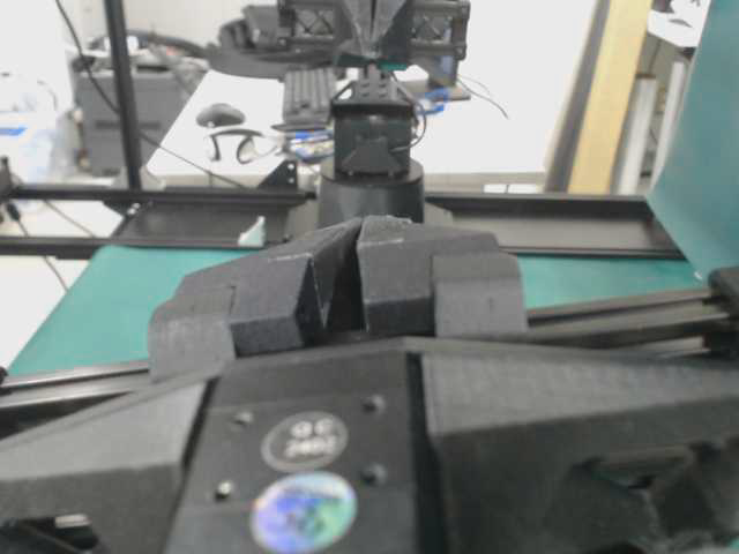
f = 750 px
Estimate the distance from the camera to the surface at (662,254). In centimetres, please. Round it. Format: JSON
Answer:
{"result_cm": 88}
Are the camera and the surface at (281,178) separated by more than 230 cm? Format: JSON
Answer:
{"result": false}
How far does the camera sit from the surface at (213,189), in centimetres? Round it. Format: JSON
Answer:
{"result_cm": 92}
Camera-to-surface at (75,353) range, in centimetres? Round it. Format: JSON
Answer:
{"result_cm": 63}
